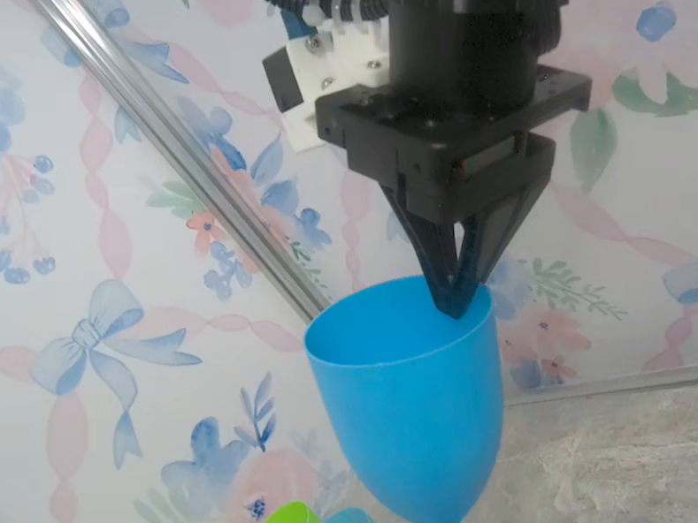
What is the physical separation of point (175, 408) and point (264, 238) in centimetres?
24.9

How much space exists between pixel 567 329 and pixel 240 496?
0.469 meters

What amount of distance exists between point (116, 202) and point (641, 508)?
2.267ft

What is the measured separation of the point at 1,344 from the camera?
2.279 feet

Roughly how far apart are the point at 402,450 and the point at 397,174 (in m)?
0.106

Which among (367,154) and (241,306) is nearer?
(367,154)

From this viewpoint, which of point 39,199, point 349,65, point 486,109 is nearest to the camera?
point 486,109

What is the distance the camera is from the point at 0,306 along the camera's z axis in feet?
2.312

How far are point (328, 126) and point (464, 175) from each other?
61mm

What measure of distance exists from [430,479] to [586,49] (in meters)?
0.401

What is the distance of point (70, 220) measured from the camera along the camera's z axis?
76.8 cm

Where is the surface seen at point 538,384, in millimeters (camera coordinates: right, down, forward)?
(267, 163, 797)

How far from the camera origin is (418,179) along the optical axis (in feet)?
0.661

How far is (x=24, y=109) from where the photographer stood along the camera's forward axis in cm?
77.0

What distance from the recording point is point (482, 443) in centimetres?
24.9

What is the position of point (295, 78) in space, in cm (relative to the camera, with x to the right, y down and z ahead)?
(-2.2, -7.7, 28.0)

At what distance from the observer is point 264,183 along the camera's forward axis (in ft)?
2.740

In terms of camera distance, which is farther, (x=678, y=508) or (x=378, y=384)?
(x=678, y=508)

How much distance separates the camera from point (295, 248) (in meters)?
0.884

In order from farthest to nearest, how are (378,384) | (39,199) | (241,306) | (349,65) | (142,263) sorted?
(241,306) > (142,263) > (39,199) > (349,65) > (378,384)

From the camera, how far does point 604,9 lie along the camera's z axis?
1.550 feet

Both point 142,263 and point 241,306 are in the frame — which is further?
point 241,306

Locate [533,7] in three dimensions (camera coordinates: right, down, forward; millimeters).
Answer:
(61, -78, 192)
